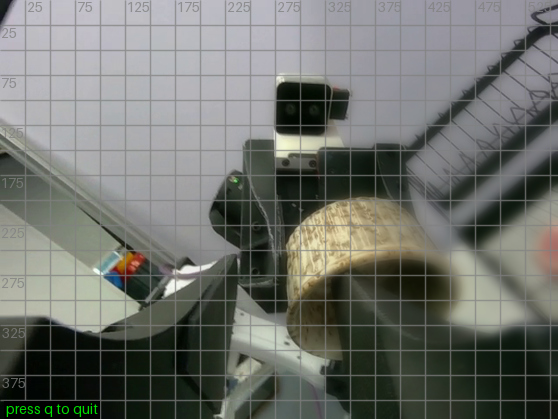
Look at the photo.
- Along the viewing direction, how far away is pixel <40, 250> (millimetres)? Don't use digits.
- Two thousand eight hundred eighty-nine millimetres.
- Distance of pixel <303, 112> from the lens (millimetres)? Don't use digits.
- Two hundred sixty-one millimetres.
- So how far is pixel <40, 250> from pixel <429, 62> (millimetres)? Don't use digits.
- Three thousand three hundred thirty-one millimetres.
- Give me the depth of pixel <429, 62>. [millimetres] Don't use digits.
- Five hundred eighty-six millimetres.
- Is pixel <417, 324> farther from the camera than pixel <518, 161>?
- No.
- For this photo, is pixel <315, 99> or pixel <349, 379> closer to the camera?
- Pixel <349, 379>.
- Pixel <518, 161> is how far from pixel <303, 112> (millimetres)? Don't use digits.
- Five hundred seventy-one millimetres.
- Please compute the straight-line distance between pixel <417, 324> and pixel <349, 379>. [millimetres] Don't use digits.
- Forty-six millimetres.
